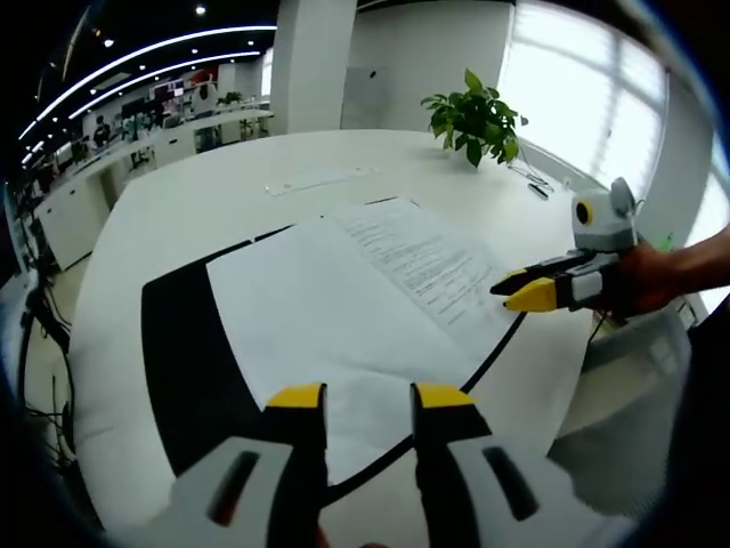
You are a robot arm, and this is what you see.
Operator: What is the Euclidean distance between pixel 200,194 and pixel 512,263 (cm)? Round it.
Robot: Pixel 512,263 lies at a distance from pixel 200,194 of about 64 cm.
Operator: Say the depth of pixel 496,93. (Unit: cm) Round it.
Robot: The estimated depth of pixel 496,93 from the camera is 64 cm.
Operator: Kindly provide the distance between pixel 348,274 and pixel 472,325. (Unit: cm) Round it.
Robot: From pixel 348,274 to pixel 472,325 it is 15 cm.
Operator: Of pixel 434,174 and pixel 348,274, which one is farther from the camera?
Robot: Between pixel 348,274 and pixel 434,174, the object deeper in the scene is pixel 434,174.
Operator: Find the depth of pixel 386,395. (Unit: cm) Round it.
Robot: Seen from the camera, pixel 386,395 lies at a depth of 18 cm.
